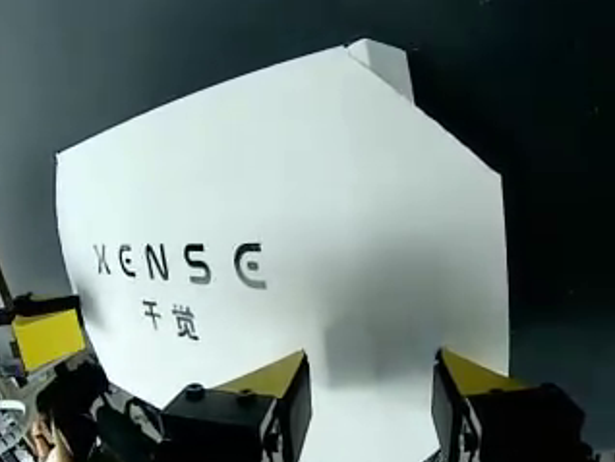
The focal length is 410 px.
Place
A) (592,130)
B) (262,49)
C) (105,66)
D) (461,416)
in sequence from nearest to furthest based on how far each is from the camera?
1. (461,416)
2. (592,130)
3. (262,49)
4. (105,66)

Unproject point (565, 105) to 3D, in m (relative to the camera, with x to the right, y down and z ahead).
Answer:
(0.083, -0.041, 0.108)

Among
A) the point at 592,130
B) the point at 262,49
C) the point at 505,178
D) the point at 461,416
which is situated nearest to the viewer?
the point at 461,416

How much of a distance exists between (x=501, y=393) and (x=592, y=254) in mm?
74

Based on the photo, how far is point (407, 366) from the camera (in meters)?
0.121

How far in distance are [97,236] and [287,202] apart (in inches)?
5.34

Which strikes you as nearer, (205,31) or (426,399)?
(426,399)

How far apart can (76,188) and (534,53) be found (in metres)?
0.234

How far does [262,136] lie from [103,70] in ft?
0.567

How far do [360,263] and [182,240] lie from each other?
0.253ft

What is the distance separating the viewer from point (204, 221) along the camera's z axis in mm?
148

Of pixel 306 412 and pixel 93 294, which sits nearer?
pixel 306 412

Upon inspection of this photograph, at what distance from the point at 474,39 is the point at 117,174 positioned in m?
0.162

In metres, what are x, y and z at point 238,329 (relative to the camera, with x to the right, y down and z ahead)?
(-0.027, 0.038, 0.154)

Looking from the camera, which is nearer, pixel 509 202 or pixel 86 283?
pixel 509 202

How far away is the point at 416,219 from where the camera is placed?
10.7 centimetres

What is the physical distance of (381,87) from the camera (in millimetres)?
101

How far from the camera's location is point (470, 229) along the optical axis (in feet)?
0.332

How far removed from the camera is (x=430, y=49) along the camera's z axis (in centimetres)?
12.7

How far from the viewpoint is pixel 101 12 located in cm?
21.5

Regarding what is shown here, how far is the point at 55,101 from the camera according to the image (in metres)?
0.272

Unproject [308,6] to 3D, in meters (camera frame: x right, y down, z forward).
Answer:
(-0.002, -0.089, 0.145)

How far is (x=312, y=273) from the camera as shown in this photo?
128mm
